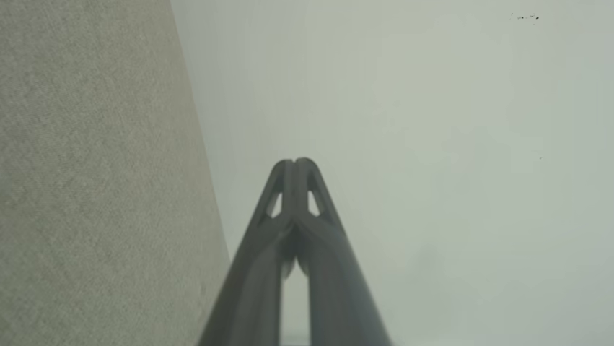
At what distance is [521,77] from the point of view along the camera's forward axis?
58.9cm

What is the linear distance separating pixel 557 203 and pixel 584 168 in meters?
0.10

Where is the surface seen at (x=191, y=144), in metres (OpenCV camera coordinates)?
(-0.113, -0.028, 0.347)

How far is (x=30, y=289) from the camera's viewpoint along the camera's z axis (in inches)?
6.59

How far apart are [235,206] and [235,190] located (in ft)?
0.16

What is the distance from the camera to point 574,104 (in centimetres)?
61.3

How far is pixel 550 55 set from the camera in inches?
22.03

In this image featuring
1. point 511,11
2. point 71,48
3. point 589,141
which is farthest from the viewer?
point 589,141

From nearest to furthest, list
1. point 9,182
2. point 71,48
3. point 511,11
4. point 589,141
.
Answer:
1. point 9,182
2. point 71,48
3. point 511,11
4. point 589,141

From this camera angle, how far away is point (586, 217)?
769 mm

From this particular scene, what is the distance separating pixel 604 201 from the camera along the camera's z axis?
745mm

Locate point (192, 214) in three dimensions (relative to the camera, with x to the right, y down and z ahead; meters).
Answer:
(-0.112, 0.041, 0.349)

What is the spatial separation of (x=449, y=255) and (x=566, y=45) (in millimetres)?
541

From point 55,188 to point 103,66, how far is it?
7.8 centimetres

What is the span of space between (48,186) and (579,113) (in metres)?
0.78

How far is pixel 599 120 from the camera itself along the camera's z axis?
0.63m

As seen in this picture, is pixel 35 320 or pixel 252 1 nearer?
pixel 35 320

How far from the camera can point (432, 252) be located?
0.89 metres

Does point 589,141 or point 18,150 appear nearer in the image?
point 18,150

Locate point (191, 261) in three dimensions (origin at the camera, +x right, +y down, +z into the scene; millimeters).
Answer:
(-113, 86, 353)

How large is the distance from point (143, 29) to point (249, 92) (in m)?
0.38

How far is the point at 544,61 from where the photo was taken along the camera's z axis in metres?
0.57

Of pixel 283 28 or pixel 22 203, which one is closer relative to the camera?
pixel 22 203
